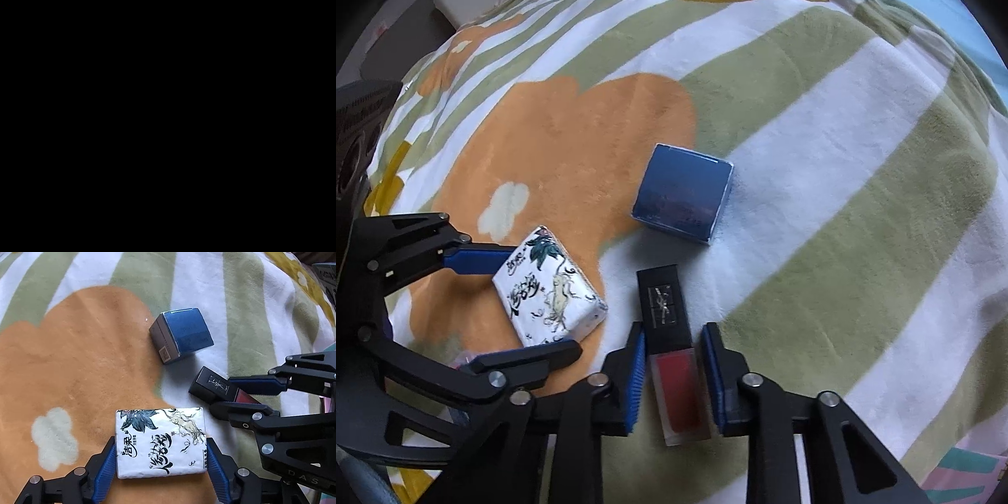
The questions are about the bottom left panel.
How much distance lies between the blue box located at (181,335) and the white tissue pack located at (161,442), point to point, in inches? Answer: Just about 3.0 in.
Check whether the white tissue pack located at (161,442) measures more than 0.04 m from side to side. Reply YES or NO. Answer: YES
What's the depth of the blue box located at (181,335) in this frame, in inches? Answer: Somewhere near 4.4 in.
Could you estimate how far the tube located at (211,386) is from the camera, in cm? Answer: Looks like 12.3 cm.
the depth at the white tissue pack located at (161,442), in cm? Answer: About 10.4 cm from the camera.
